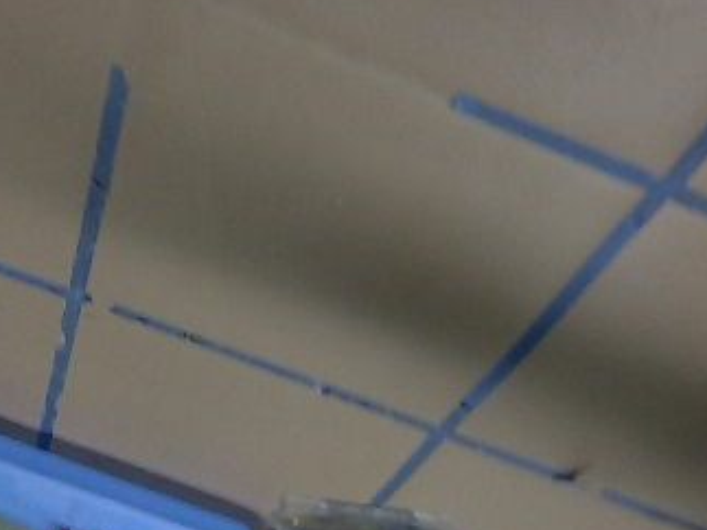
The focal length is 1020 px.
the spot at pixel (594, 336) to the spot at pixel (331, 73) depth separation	9.9 cm
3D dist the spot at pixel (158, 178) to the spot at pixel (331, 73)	11.8 cm
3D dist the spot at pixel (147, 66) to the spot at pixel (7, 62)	6.9 cm
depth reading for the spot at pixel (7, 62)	46.6 cm
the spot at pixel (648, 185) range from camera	45.3 cm
